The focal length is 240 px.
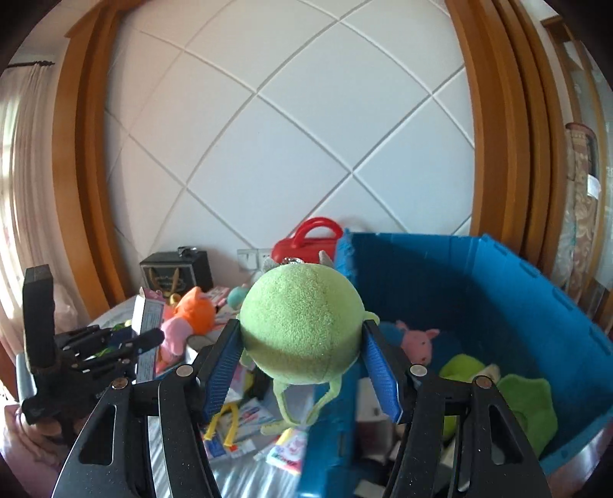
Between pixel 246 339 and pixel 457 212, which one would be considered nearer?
pixel 246 339

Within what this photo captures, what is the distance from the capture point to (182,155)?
72.1 cm

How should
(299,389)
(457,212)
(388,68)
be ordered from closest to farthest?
(299,389)
(388,68)
(457,212)

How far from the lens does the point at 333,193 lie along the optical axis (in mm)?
734

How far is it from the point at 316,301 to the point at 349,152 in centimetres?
69.7

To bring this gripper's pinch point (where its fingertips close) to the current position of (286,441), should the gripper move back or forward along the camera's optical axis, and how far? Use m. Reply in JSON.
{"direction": "forward", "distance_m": 0.187}

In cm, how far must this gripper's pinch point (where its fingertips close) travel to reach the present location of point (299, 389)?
42.4

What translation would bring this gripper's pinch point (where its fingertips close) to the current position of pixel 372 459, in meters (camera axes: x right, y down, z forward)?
(0.114, 0.289, 0.144)

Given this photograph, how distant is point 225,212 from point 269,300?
2.494 feet

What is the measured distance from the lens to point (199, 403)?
0.060 m

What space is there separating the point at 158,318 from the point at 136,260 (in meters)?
0.956

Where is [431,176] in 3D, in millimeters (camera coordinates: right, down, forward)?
(435, -285, 669)

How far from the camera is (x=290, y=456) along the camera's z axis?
290 mm

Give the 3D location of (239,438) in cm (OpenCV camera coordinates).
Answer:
(-11.9, 33.6, 34.4)

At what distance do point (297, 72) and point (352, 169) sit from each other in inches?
15.00

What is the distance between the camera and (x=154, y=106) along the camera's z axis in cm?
64.5

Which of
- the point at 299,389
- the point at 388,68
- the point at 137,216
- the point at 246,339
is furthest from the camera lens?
the point at 137,216

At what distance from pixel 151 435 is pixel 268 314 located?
507 millimetres

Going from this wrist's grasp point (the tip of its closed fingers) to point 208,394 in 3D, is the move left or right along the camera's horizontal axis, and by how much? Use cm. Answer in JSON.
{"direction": "left", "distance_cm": 3.3}

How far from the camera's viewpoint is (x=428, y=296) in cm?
57.0

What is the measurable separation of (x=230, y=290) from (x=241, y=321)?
760 mm

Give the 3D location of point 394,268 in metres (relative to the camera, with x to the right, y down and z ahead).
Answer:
(0.232, 0.017, 0.567)

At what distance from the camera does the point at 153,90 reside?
61.4 cm

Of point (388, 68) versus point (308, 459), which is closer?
point (308, 459)

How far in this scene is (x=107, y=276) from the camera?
32.89 inches

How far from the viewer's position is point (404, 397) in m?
0.061

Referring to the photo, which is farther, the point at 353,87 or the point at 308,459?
the point at 353,87
